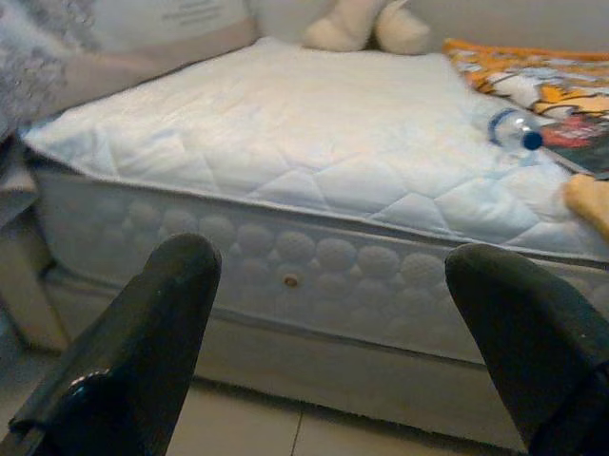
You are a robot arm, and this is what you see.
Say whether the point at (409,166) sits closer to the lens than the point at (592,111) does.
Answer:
yes
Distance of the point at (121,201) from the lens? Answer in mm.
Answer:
Relative to the camera, the point at (121,201) sits at a depth of 626 mm.
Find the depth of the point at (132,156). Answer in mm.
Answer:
Measured from the camera, the point at (132,156) is 618 mm away.
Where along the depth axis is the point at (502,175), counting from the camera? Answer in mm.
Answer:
The point at (502,175) lies at roughly 568 mm from the camera.
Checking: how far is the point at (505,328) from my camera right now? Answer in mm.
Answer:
By my estimate, the point at (505,328) is 79 mm from the camera.
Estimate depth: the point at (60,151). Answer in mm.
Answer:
The distance from the camera to the point at (60,151) comes out to 635 mm.
